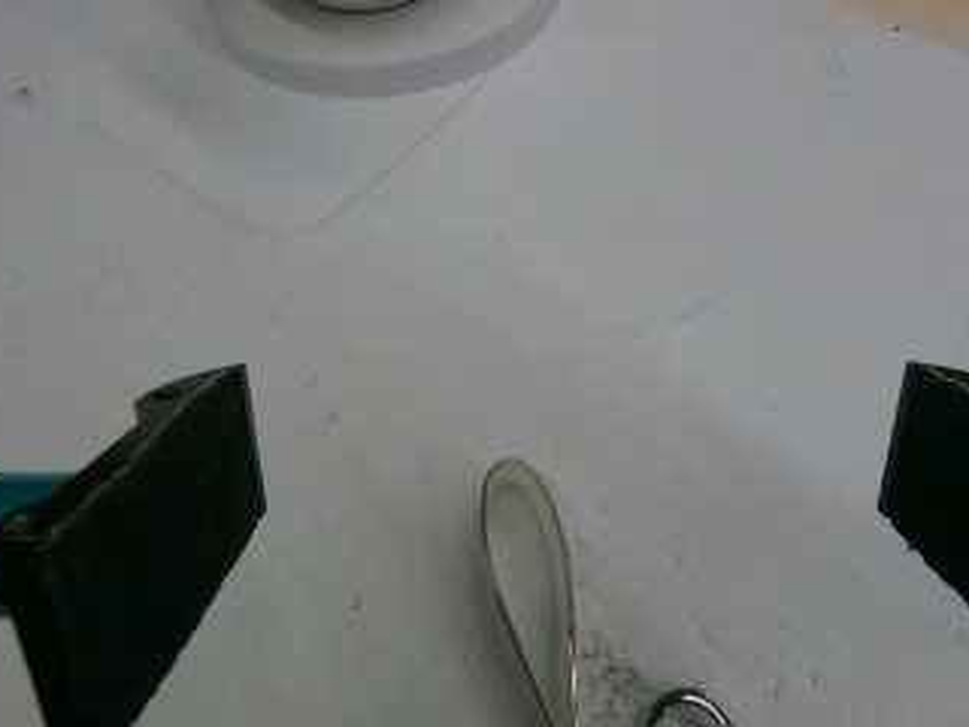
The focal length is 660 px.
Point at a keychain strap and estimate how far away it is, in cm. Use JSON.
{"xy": [534, 583], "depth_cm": 17.7}
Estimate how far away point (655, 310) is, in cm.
21.8
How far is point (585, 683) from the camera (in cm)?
16.5
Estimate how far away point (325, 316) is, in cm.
22.2
